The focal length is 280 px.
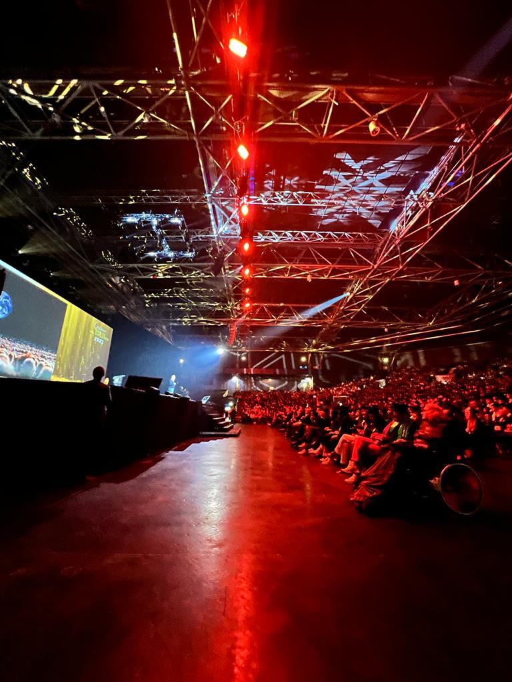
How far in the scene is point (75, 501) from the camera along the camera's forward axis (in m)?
2.68

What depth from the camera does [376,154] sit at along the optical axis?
4984 mm

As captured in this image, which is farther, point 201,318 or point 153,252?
point 201,318

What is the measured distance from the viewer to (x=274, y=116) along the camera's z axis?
4344mm

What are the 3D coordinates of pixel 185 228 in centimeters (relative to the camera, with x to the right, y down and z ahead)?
(-169, -272, 670)

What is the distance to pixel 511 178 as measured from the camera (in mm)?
5152

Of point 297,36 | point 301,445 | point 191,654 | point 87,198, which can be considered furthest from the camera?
point 301,445

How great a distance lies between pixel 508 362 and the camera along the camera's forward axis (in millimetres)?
11219

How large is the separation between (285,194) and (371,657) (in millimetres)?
6383

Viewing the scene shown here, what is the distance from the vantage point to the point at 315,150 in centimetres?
489

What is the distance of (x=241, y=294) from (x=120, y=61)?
22.4 feet

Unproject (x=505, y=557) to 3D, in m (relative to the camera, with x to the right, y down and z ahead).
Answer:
(1.71, 1.49, 1.92)

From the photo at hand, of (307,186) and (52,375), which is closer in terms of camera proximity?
(307,186)

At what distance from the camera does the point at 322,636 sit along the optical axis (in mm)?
1237

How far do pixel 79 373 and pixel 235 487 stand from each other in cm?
823

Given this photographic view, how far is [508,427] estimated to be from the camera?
262 inches

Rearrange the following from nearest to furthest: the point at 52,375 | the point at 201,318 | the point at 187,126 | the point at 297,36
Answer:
1. the point at 297,36
2. the point at 187,126
3. the point at 52,375
4. the point at 201,318

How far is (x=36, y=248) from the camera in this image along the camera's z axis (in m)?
6.61

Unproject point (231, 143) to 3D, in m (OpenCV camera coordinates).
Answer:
(-0.40, -3.22, 4.54)

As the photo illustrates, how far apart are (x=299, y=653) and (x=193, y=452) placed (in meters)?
4.96

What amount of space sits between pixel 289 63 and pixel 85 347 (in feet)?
31.4

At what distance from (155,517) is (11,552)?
3.12 feet

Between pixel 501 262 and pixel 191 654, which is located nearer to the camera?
pixel 191 654
